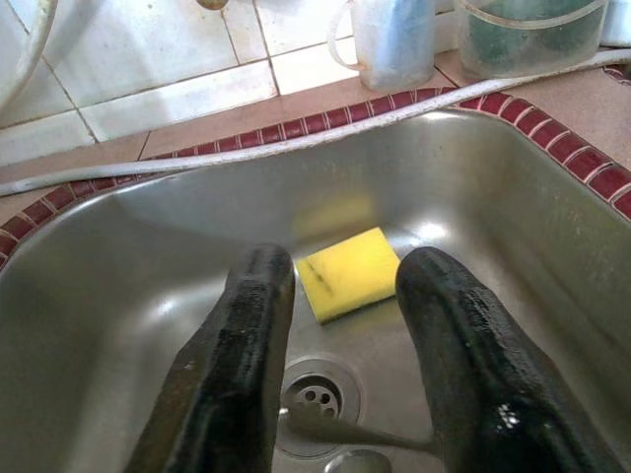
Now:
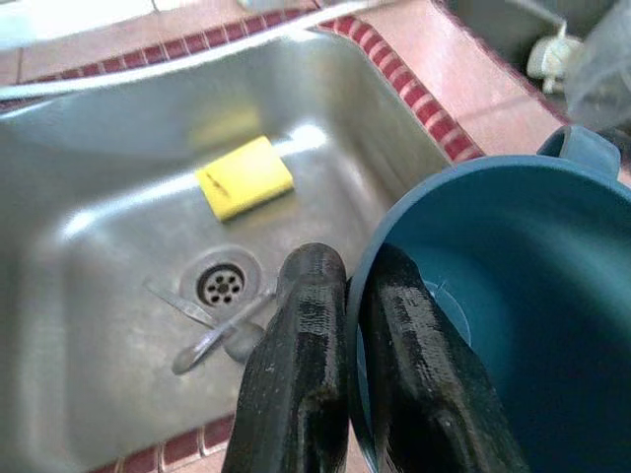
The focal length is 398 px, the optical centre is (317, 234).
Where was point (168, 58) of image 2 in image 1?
[284, 138]
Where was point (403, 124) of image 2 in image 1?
[585, 217]
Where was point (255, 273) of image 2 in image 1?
[356, 395]
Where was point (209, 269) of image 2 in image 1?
[299, 381]
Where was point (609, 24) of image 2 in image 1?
out of view
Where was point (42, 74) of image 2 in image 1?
[161, 152]
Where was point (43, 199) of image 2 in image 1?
[138, 278]
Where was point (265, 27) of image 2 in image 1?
[394, 108]
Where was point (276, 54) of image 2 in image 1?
[402, 136]
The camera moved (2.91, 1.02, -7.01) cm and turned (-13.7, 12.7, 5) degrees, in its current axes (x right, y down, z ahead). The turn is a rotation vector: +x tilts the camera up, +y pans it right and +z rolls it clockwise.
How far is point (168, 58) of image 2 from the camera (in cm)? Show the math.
Match in image 1: (284, 138)
Lens distortion: small
Corrected for the turn = (284, 138) rotated by (13.7, -12.7, -5) degrees = (170, 29)
Shift in y = 29 − 58 = -29 px
Pixels from centre = 29 − 234 = -205 px
Depth = (focal length × move down − pixels from centre × move ahead) ÷ shift = (398 × 1.02 − (-205) × (-7.01)) ÷ (-29) = (405.96 − 1437.05) ÷ (-29) = -1031.09 ÷ (-29) = 35.6 cm
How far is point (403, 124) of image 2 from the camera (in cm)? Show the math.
Match in image 1: (585, 217)
Lens distortion: small
Corrected for the turn = (585, 217) rotated by (13.7, -12.7, -5) degrees = (474, 108)
Shift in x = 474 − 403 = 71 px
Pixels from centre = 474 − 317 = 157 px
Depth = (focal length × move right − pixels from centre × move ahead) ÷ shift = (398 × 2.91 − 157 × (-7.01)) ÷ 71 = (1158.18 − (-1100.57)) ÷ 71 = 2258.75 ÷ 71 = 31.8 cm
